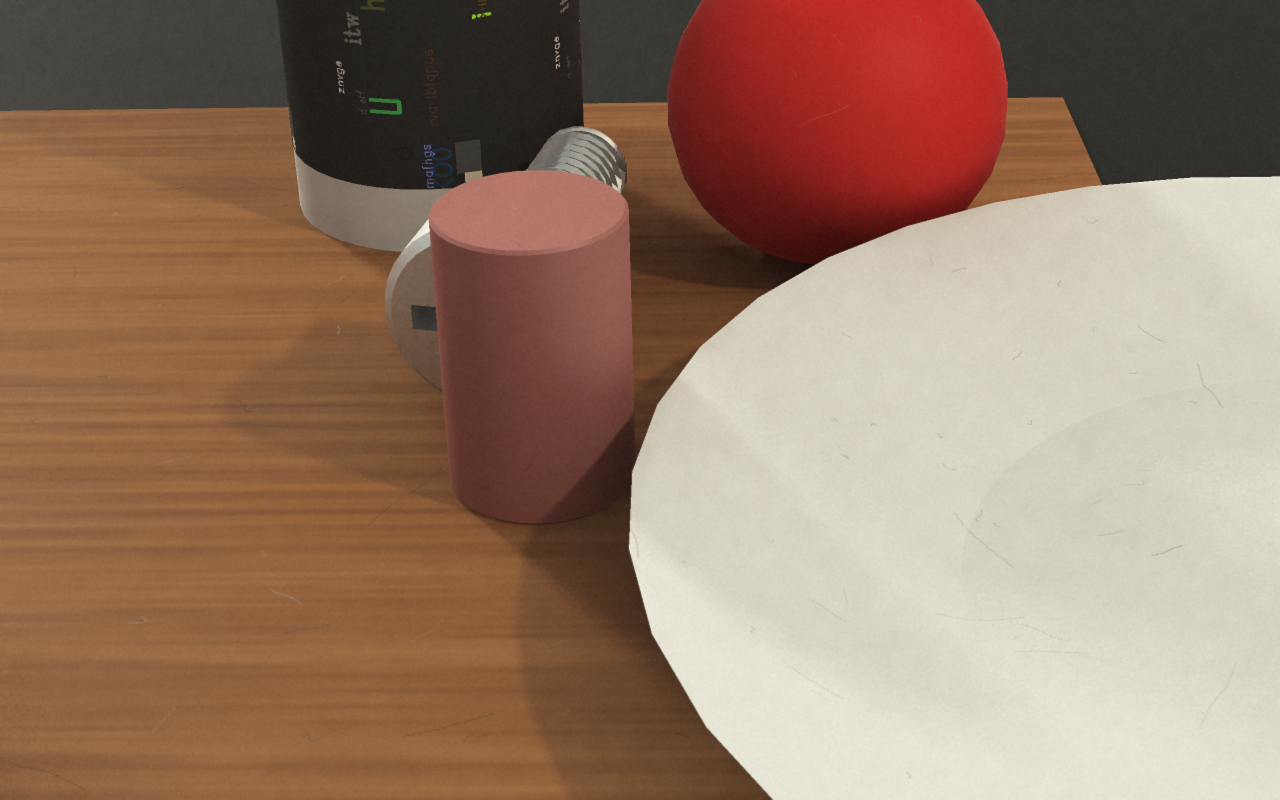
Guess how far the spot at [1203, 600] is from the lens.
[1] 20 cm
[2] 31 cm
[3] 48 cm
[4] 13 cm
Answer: [2] 31 cm
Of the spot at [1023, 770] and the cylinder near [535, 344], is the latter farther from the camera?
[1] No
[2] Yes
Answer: [2] Yes
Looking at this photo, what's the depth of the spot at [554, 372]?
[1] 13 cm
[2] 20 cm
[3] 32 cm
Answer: [3] 32 cm
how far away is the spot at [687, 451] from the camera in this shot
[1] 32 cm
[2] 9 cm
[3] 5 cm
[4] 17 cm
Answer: [1] 32 cm
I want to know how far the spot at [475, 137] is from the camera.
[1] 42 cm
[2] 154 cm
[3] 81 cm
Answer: [1] 42 cm
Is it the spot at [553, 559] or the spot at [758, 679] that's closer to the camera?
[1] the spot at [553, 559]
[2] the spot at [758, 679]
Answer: [2] the spot at [758, 679]
